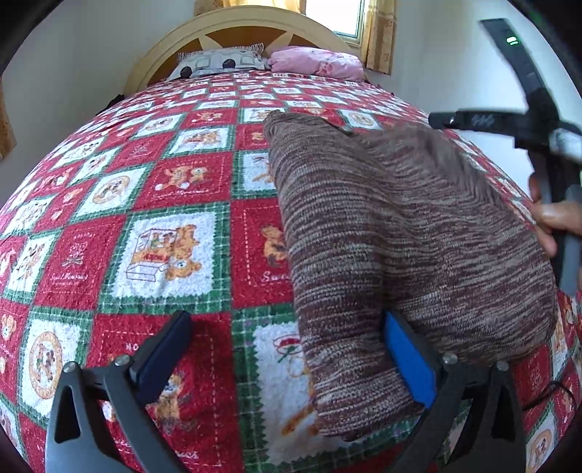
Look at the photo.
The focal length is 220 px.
Question: Along the optical axis, what's the offset from the spot at pixel (373, 224) to the bed at (152, 203)? Reply in plain English.
Answer: It's 0.064 m deeper.

Question: Compute the depth of the spot at pixel (393, 111) in camera coordinates. Reply in plain English.
Answer: About 0.515 m from the camera.

Question: Can you tell if the spot at pixel (179, 265) is closer to the camera than the spot at pixel (429, 363)? (Y/N)
Answer: N

Question: Which sits further from the lens, the spot at pixel (168, 138) or the spot at pixel (237, 114)? Reply in plain English.
Answer: The spot at pixel (237, 114) is further away.

Question: How far is the spot at pixel (124, 152) from where the picture was taken? Reply in plain English.
Answer: The depth is 0.245 m.

